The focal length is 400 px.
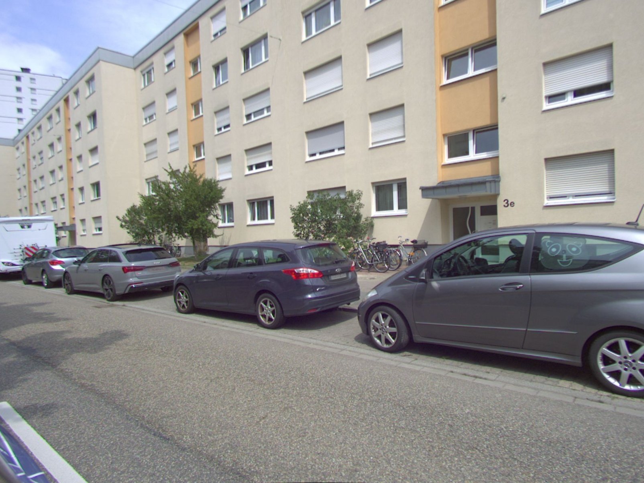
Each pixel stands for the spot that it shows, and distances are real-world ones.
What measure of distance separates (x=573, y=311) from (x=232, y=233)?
69.5 feet

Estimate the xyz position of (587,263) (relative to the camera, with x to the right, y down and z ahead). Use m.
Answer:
(2.60, 0.20, 3.93)

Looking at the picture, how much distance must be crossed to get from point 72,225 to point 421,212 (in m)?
36.6

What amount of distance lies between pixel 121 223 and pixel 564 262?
109 ft

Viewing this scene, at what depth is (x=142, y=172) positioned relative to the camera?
3243 centimetres

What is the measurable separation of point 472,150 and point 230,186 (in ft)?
47.2

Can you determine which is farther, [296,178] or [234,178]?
[234,178]

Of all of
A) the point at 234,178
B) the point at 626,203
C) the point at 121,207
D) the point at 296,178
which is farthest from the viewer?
the point at 121,207

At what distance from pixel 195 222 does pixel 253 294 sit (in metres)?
13.8

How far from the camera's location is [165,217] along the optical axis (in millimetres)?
19746

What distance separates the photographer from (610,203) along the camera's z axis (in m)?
10.9

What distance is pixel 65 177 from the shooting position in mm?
38953

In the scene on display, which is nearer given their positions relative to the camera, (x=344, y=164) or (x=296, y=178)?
(x=344, y=164)

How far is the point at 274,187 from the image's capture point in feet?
68.0

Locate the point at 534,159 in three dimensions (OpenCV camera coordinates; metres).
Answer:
(6.42, -2.39, 12.14)

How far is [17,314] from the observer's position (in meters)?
9.17

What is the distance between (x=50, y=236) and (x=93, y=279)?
1018 centimetres

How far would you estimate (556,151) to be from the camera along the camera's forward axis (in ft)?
38.4

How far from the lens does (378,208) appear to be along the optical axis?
1690 centimetres

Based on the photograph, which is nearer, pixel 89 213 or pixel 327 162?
pixel 327 162

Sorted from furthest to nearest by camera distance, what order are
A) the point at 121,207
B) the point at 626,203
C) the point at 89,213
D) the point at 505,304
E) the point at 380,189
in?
the point at 89,213, the point at 121,207, the point at 380,189, the point at 626,203, the point at 505,304

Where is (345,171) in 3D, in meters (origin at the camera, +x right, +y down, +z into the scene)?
(0.99, -2.94, 17.35)

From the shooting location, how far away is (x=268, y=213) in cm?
2145
